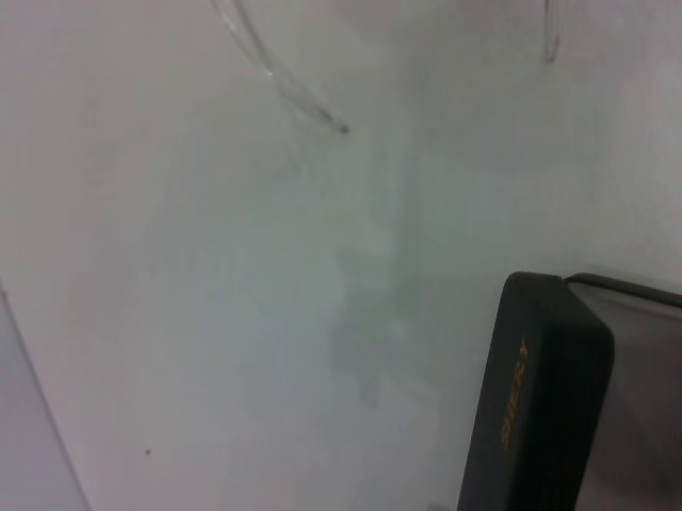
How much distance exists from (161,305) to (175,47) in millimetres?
126

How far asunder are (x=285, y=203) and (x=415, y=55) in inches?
3.28

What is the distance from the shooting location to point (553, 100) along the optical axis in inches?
9.16

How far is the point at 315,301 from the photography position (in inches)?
11.23

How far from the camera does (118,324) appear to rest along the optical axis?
34.7 cm

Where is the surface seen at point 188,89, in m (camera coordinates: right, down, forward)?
(-0.068, -0.079, 0.306)

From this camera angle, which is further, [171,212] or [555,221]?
[171,212]

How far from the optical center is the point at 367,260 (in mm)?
271

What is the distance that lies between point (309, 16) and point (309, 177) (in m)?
0.066

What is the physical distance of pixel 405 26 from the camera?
255 millimetres

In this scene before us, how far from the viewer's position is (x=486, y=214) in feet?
0.814

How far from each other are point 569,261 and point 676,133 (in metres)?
0.055

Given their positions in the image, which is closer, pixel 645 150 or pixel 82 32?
pixel 645 150

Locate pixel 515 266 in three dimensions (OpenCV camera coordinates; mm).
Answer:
(69, 3, 247)

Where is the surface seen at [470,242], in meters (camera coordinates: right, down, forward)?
(0.053, -0.006, 0.252)

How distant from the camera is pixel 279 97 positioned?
0.930 feet

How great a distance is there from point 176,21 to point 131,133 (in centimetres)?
6.0

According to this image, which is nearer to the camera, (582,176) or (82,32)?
(582,176)

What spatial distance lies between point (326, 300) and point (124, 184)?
12.8 centimetres

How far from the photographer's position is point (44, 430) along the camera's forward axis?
367 mm

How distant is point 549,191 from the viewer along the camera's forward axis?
237 mm
